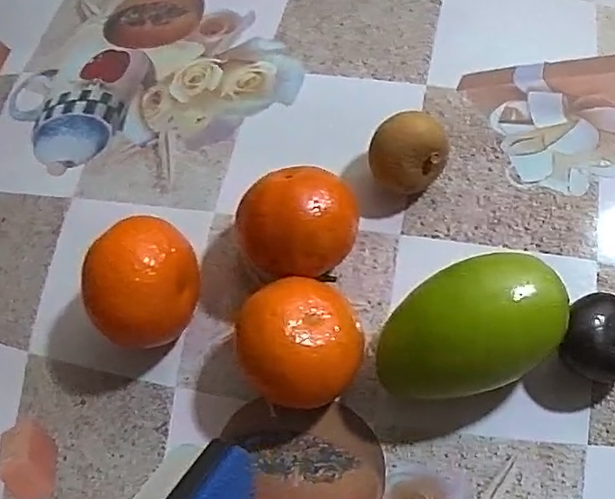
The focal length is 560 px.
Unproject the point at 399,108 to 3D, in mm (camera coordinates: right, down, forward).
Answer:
(33, -53, 202)

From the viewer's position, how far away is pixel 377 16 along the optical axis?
221mm

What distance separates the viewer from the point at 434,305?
0.143 m

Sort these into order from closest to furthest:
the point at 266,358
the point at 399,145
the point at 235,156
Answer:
the point at 266,358
the point at 399,145
the point at 235,156

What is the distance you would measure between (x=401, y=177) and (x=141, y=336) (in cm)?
9.4

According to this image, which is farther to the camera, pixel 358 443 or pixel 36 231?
pixel 36 231

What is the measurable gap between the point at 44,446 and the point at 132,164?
0.111 metres

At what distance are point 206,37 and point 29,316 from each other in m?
0.136

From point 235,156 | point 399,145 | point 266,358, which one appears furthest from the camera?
point 235,156

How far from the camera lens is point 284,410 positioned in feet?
0.562

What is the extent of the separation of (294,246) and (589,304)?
8.8 cm

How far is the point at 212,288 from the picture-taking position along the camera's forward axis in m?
0.190

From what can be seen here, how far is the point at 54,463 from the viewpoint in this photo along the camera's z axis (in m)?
0.178

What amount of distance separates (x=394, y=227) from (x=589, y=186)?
0.235 feet

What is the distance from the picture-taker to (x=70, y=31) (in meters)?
0.254

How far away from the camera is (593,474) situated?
0.476ft

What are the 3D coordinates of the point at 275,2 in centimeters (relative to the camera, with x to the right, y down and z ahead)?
(-2.0, -10.9, 23.3)

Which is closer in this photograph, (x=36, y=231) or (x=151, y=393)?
(x=151, y=393)

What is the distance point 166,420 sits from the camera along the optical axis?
17.7 centimetres

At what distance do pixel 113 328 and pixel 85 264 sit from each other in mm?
21

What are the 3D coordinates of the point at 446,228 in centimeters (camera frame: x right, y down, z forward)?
(4.6, -0.7, 18.3)

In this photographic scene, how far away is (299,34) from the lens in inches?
8.84

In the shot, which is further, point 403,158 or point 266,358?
point 403,158
